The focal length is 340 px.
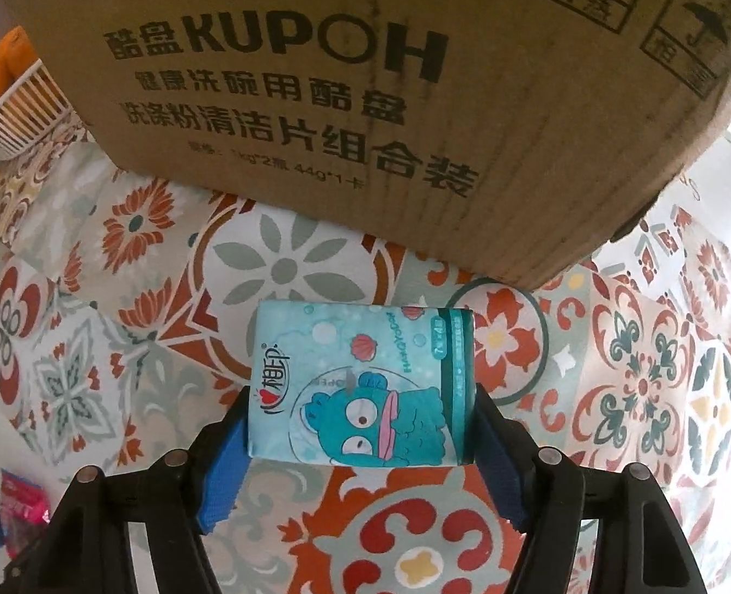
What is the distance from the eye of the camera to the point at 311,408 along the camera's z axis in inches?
3.73

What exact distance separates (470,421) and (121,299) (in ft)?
0.526

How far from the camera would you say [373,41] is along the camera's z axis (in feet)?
0.173

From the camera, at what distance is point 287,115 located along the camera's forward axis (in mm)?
82

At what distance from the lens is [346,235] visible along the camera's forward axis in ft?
0.467

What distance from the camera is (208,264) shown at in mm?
138

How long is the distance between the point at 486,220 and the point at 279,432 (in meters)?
0.090

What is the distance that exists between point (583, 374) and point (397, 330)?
0.094m

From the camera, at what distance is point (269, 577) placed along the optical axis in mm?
98

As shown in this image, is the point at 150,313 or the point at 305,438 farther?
the point at 150,313

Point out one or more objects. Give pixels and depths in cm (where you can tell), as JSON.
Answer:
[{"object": "cardboard box", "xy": [356, 90], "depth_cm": 6.7}, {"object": "teal tissue pack", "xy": [362, 390], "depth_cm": 9.7}, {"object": "white slatted basket", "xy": [24, 112]}, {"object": "patterned counter", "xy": [628, 379], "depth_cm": 12.4}]

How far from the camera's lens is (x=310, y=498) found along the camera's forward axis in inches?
4.34

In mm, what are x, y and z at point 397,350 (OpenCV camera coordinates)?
(10, 16, 100)

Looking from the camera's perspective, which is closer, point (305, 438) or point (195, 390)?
point (305, 438)

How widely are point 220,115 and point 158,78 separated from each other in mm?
27

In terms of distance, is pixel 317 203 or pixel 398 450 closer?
pixel 398 450

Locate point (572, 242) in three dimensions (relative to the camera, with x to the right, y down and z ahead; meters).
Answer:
(0.062, -0.017, 0.086)

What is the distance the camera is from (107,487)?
0.059m
